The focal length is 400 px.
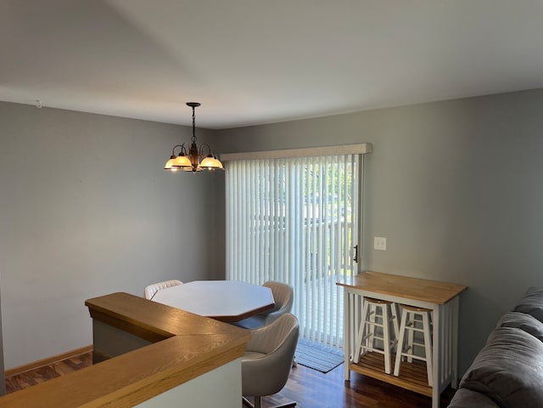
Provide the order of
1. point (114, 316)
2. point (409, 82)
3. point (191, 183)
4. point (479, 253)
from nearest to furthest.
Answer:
point (114, 316), point (409, 82), point (479, 253), point (191, 183)

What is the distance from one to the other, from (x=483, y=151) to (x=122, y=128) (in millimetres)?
3408

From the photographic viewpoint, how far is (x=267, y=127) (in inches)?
179

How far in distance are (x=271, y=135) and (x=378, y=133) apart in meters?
1.32

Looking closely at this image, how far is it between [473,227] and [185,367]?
281 centimetres

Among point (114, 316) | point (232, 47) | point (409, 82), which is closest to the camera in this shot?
point (114, 316)

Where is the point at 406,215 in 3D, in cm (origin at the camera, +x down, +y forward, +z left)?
(10, 352, -120)

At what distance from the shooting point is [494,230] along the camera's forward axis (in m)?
3.10

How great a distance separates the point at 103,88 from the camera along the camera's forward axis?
112 inches

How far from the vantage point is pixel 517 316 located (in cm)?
216

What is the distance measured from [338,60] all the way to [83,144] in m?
2.78

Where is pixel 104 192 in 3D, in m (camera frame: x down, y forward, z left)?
(-0.12, 4.04, 1.69)

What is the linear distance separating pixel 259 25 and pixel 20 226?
9.75ft

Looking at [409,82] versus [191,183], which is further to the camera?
[191,183]

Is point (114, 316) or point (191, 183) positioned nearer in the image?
point (114, 316)

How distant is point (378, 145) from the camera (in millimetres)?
3672

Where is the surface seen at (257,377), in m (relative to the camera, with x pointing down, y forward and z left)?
(1.06, 2.43, 0.09)

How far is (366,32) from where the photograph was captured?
177cm

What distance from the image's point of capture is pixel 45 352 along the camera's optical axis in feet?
12.1

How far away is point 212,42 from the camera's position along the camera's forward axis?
6.20ft

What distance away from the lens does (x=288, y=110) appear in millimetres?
3727

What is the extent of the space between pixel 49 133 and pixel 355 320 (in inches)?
128

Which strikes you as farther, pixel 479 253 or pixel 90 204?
pixel 90 204
